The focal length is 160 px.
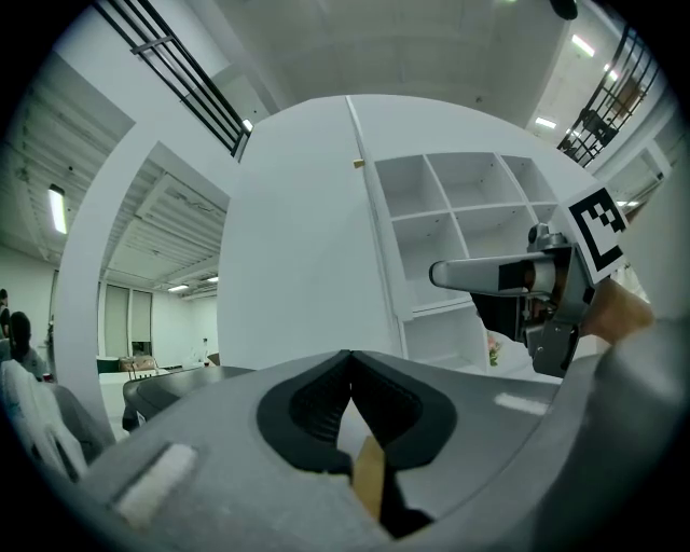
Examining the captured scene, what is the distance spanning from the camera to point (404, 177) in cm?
71.5

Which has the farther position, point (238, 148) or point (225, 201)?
point (238, 148)

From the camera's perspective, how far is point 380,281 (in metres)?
0.742

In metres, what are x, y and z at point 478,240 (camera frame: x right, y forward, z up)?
(0.657, 0.675, 0.163)

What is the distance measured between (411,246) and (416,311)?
379mm

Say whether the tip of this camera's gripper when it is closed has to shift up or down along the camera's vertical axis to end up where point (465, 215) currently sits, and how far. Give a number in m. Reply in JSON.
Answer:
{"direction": "up", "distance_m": 0.281}

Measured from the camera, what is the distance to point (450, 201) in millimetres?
751

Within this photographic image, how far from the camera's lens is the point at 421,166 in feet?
2.108

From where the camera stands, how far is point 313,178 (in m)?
0.982

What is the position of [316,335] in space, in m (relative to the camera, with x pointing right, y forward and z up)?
(-0.146, 0.756, -0.304)

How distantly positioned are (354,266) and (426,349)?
1.656 feet

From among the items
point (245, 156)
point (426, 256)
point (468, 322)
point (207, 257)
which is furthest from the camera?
point (207, 257)

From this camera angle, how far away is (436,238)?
698 mm

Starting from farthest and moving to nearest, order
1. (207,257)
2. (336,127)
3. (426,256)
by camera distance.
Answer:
(207,257) > (336,127) > (426,256)

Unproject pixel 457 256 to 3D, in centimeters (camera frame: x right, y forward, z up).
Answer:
(39.5, 51.2, 6.2)

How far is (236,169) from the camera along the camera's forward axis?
4.045ft

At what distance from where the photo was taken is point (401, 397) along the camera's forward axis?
0.061 meters

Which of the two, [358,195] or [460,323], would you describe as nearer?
[460,323]

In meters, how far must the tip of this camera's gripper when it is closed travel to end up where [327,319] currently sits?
0.680

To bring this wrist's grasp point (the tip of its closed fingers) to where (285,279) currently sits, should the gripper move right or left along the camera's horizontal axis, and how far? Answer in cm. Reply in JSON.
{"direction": "left", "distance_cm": 34.5}

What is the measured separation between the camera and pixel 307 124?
3.917ft

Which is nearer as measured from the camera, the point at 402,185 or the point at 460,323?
the point at 460,323

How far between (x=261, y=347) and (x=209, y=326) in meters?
5.202

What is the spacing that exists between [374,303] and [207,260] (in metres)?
3.345

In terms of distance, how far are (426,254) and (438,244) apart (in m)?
0.075

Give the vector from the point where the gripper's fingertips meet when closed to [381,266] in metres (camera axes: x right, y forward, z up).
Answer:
(0.156, 0.646, 0.085)

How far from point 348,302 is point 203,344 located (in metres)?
6.125
